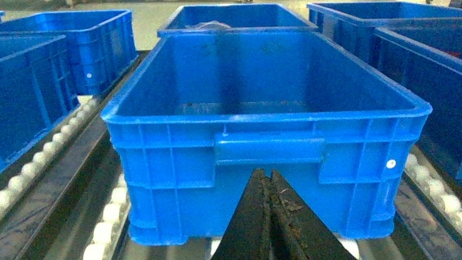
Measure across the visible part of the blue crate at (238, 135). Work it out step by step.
Physical size ≈ 30.8 cm
Edge pixels: (112, 140), (420, 130)
Apparent size = √((420 - 112)² + (140 - 130)²) = 308 px
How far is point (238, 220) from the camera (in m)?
0.080
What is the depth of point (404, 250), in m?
0.377
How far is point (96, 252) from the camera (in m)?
0.387
